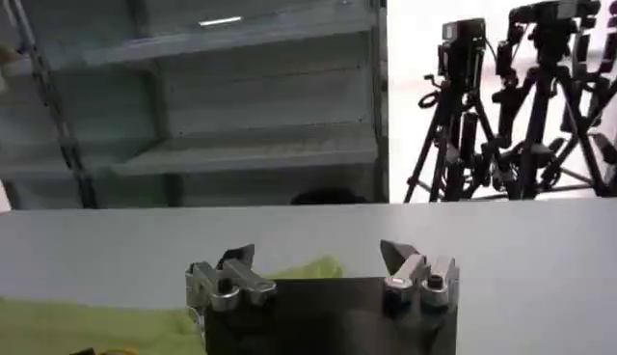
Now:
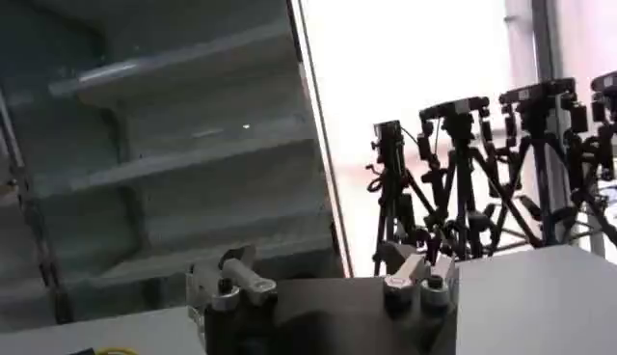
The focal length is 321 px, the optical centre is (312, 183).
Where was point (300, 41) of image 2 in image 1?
out of view
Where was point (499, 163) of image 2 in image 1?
[584, 91]
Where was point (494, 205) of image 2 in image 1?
[562, 141]
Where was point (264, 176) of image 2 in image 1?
[302, 75]
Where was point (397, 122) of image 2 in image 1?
[482, 20]
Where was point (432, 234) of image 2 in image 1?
[489, 164]
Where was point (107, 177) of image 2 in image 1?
[127, 54]
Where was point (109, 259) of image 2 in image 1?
[131, 148]
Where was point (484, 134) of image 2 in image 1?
[577, 52]
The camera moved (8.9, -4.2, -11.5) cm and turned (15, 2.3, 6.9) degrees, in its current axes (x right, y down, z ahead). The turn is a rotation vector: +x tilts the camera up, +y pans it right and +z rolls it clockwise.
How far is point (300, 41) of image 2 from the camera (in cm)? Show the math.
Same point in image 1: out of view, so can't triangulate
Estimated depth ≈ 89.2 cm
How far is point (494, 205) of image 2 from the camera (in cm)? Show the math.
Same point in image 1: (562, 141)
Lens distortion: small
With the camera's turn undone = (562, 141) rotated by (-15, -2.3, -6.9) degrees = (538, 197)
Parallax in x = 538 - 494 = 44 px
Pixels from centre = 538 - 312 = 226 px
Depth = (focal length × move right - pixels from centre × move ahead) / parallax = (321 × 8.9 - 226 × (-11.5)) / 44 = (2856.9 - (-2599)) / 44 = 5455.9 / 44 = 124.0 cm
